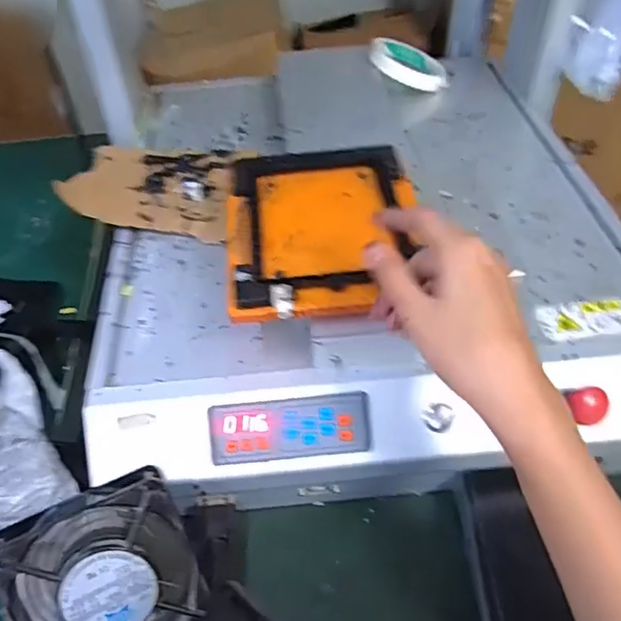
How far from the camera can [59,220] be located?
830mm

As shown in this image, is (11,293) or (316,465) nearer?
(316,465)

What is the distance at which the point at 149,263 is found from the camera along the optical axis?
1.719ft

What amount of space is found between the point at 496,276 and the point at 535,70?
474 mm

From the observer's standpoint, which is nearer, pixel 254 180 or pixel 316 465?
pixel 316 465

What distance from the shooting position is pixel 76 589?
34.2 cm

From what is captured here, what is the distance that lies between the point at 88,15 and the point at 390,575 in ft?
1.94

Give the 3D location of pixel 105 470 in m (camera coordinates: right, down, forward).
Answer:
(-0.148, 0.116, 0.395)

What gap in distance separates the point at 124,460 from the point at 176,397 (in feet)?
0.19

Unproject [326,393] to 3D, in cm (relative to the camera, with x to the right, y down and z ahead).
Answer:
(1.2, 6.3, 41.7)

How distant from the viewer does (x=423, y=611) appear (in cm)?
39.6

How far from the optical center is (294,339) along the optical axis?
44.3 cm

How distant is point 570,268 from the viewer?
495 millimetres

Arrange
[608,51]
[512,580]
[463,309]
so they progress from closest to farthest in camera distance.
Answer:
[463,309] → [512,580] → [608,51]

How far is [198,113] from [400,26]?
4.907ft

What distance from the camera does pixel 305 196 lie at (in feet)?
1.62

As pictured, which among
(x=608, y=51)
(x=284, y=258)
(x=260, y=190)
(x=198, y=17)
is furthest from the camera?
(x=198, y=17)

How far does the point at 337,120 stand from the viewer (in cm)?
65.5

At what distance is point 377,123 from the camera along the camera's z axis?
0.67m

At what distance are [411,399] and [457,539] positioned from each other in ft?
0.40

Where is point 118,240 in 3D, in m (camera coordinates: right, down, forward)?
(-0.182, -0.063, 0.551)

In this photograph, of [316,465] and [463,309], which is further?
[316,465]

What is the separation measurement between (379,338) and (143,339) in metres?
0.19
